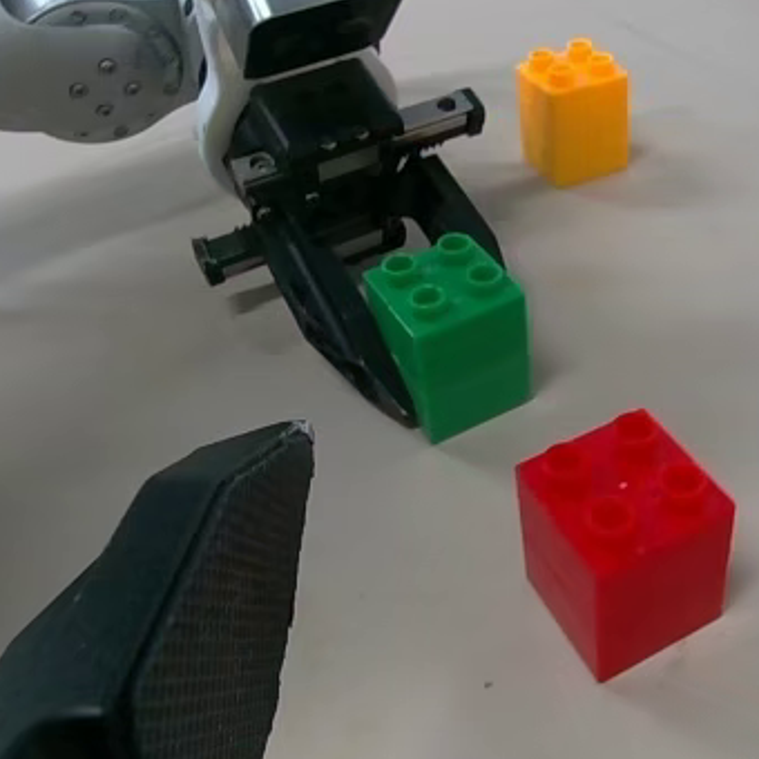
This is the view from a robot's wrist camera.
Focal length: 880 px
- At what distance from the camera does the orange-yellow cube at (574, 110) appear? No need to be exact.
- 31 centimeters
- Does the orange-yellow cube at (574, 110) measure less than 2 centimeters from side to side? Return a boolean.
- false
